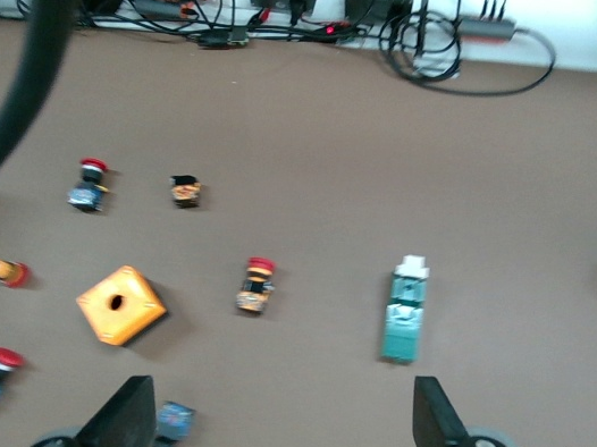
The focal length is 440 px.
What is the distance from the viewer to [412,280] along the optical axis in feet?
1.874

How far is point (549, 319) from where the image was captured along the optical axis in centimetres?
58.1

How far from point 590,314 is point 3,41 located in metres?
1.105

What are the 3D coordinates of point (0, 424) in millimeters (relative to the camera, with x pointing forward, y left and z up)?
(591, 396, -269)

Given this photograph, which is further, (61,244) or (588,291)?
(61,244)

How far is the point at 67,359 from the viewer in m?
0.618

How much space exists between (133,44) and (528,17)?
0.733 metres

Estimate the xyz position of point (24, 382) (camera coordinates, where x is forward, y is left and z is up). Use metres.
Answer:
(0.610, 0.376, -0.220)

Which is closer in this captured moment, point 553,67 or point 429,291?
point 429,291

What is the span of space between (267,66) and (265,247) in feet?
1.123

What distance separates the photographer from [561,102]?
2.345 feet

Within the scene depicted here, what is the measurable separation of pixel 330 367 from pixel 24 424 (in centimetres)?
41.4

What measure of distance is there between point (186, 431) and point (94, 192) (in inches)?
15.11

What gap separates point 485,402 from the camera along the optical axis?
0.547m

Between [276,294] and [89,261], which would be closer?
[276,294]

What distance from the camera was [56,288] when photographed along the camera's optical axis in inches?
26.05

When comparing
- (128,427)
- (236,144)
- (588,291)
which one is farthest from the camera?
(236,144)

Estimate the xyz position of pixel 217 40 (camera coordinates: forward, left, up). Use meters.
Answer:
(0.811, 0.145, 0.330)

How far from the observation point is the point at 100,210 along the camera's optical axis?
708mm

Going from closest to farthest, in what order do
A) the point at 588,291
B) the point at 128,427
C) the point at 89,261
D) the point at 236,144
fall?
the point at 128,427
the point at 588,291
the point at 89,261
the point at 236,144

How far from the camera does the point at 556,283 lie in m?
0.600

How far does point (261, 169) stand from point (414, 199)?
0.807 ft

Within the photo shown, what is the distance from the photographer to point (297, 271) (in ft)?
2.099
